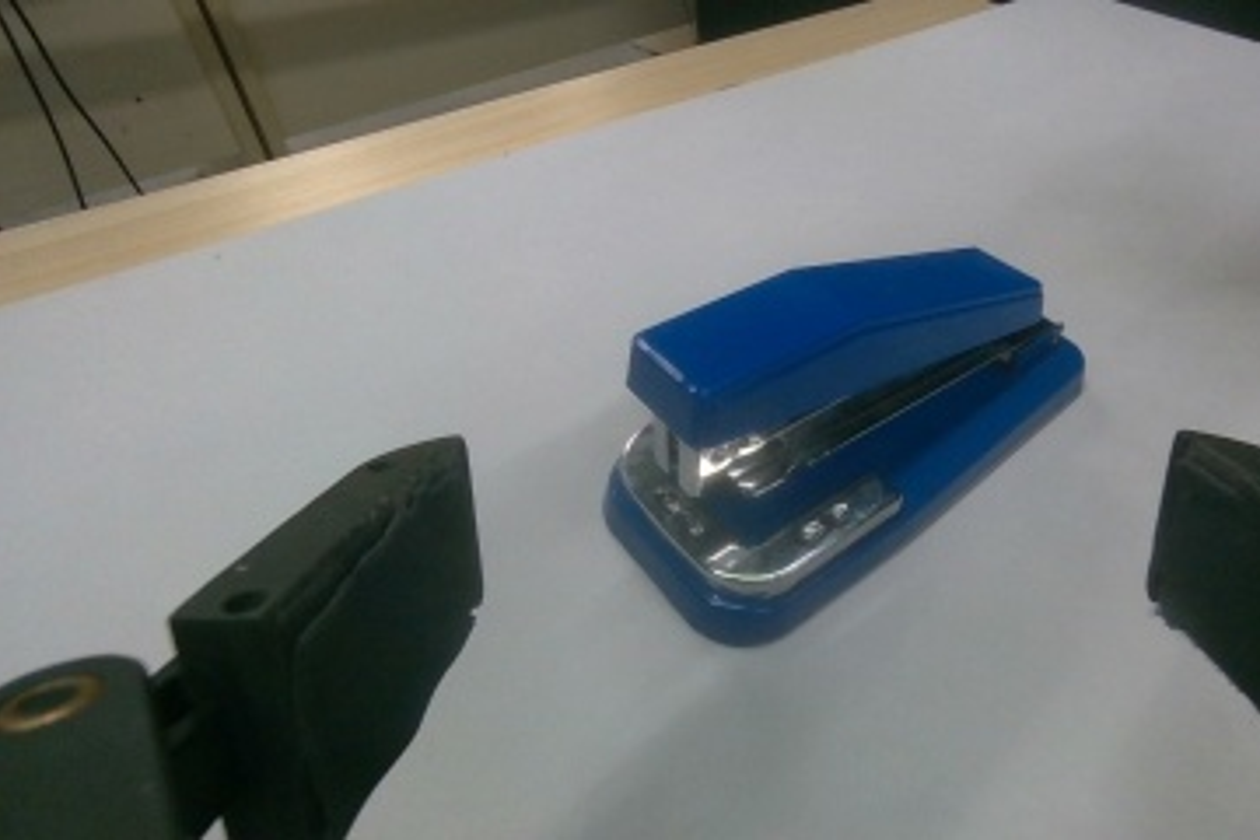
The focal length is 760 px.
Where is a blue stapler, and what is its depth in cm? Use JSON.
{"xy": [848, 386], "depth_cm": 15.5}
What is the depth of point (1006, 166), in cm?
31.1
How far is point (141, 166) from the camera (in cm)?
109.8
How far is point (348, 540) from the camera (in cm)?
6.9
